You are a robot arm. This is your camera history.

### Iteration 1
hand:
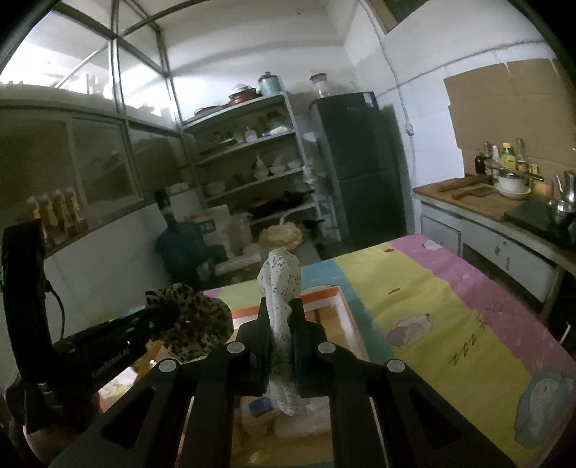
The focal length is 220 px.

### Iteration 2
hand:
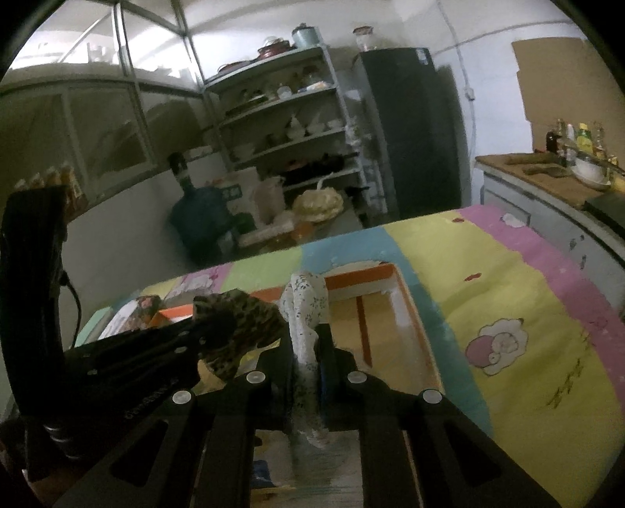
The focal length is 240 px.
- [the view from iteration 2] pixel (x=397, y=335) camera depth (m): 0.2
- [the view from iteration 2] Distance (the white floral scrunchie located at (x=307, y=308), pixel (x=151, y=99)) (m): 1.6
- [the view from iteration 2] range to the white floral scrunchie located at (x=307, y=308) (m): 0.1
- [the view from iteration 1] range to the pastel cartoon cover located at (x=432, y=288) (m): 0.3
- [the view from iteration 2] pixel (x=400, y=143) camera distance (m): 1.5
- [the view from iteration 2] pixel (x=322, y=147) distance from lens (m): 1.9
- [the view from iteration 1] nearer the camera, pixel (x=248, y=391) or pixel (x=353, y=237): pixel (x=248, y=391)
